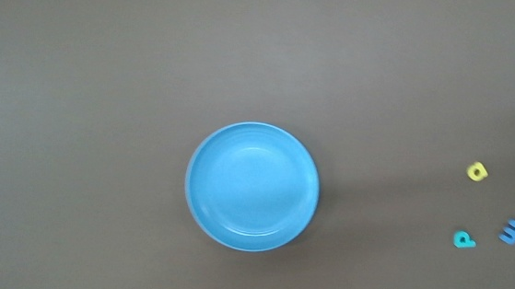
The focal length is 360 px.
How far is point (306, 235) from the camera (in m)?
0.57
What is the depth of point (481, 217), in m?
0.56
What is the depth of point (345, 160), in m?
0.55
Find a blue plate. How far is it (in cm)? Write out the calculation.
Pixel: (252, 179)
Edge pixels: (185, 186), (318, 186)
Size in pixels = 318 - 185 = 133 px
Physical size ~ 19.7 cm
Depth = focal length * physical size / size in pixels = 360 * 19.7 / 133 = 53.3 cm
